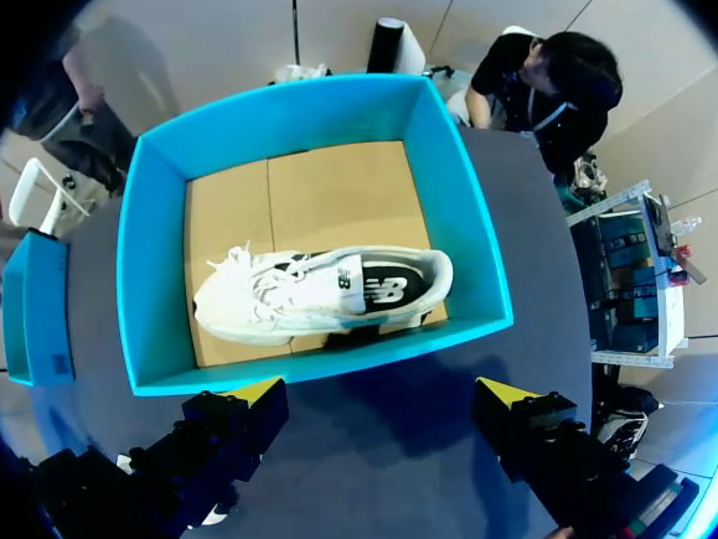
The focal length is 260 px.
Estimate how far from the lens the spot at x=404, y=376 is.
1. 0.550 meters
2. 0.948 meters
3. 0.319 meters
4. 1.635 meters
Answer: 3. 0.319 meters
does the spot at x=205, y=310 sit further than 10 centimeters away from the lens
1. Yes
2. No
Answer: 1. Yes
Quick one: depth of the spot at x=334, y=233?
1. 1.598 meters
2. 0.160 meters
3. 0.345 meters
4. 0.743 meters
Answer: 3. 0.345 meters
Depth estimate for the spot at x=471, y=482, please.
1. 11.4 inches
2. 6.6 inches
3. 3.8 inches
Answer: 1. 11.4 inches
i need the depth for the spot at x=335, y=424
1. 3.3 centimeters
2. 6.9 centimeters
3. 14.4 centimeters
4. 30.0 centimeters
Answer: 4. 30.0 centimeters
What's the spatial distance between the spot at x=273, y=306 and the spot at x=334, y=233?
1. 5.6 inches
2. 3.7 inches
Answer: 1. 5.6 inches
